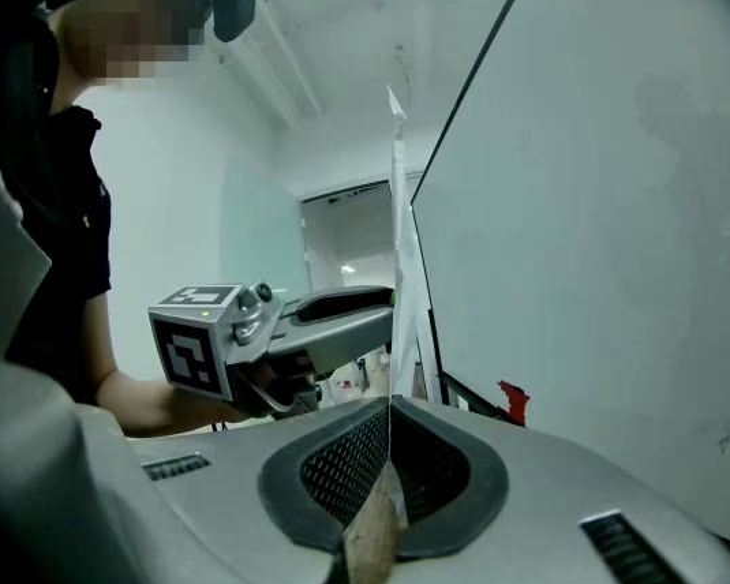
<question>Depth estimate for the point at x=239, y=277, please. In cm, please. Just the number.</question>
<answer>121.9</answer>
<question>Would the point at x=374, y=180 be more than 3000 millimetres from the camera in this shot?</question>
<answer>no</answer>
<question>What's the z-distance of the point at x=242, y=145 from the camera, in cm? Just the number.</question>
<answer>150.7</answer>
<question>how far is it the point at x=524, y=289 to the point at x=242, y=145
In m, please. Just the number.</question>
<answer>2.260</answer>
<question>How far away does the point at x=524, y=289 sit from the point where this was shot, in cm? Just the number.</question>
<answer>32.7</answer>
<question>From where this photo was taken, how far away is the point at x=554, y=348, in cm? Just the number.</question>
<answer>26.2</answer>
